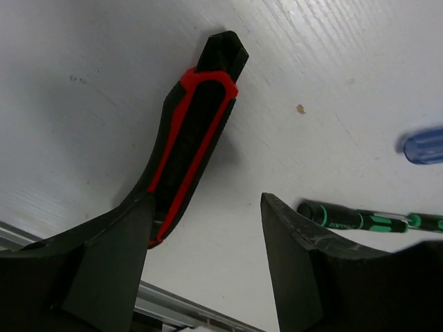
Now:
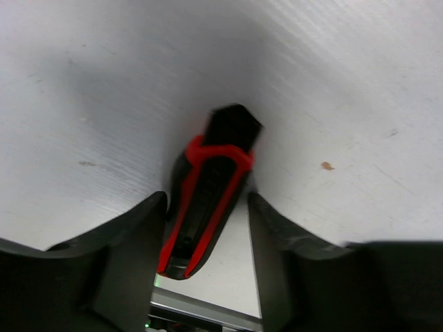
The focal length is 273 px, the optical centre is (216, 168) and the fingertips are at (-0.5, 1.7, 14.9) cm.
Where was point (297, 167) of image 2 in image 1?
[277, 108]
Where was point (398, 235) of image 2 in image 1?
[341, 191]
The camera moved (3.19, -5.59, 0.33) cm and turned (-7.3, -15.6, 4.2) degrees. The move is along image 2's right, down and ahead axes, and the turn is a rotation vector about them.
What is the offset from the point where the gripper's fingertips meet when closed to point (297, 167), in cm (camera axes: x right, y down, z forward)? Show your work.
Match in image 1: (277, 108)
Lens distortion: small
Without the rotation = (277, 108) rotated by (7.3, 15.6, -4.2) degrees = (360, 53)
Parallax in y = 53 - 167 = -114 px
Pixels from centre = 53 - 168 = -115 px
Depth = (focal length * move down - pixels from centre * move ahead) / parallax = (273 * (-5.59) - (-115) * 0.33) / (-114) = (-1526.07 - (-37.95)) / (-114) = -1488.12 / (-114) = 13.1 cm
Right of the camera = (x - centre x) * depth / focal length = (297 - 216) * 13.1 / 273 = 3.9 cm
Down from the camera = (y - centre y) * depth / focal length = (167 - 168) * 13.1 / 273 = 0.0 cm
Offset = (right, down, depth) - fingertips = (3.9, 0.0, 13.1) - (-0.5, 1.7, 14.9) = (4.4, -1.7, -1.8) cm
Between the fingers? no
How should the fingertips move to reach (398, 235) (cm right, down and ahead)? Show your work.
Match in image 1: (341, 191)
Lens distortion: small
Without the rotation = (341, 191) rotated by (7.3, 15.6, -4.2) degrees = (447, 143)
Parallax in y = 143 - 235 = -92 px
Pixels from centre = 143 - 168 = -25 px
Depth = (focal length * move down - pixels from centre * move ahead) / parallax = (273 * (-5.59) - (-25) * 0.33) / (-92) = (-1526.07 - (-8.25)) / (-92) = -1517.82 / (-92) = 16.5 cm
Right of the camera ≈ 11.2 cm
Down from the camera ≈ 4.1 cm
Offset = (right, down, depth) - fingertips = (11.2, 4.1, 16.5) - (-0.5, 1.7, 14.9) = (11.7, 2.4, 1.6) cm
Between the fingers? no
